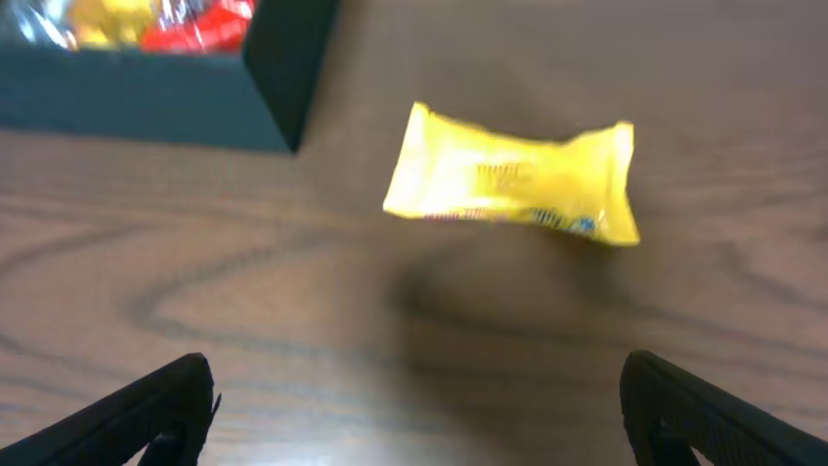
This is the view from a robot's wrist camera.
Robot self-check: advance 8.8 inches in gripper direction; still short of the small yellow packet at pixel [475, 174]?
No.
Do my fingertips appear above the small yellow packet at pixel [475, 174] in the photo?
No.
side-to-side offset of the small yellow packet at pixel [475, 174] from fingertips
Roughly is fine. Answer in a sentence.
The horizontal offset in the image from the tool tip to the small yellow packet at pixel [475, 174] is 3 centimeters to the right.
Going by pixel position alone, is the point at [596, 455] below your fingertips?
Yes.
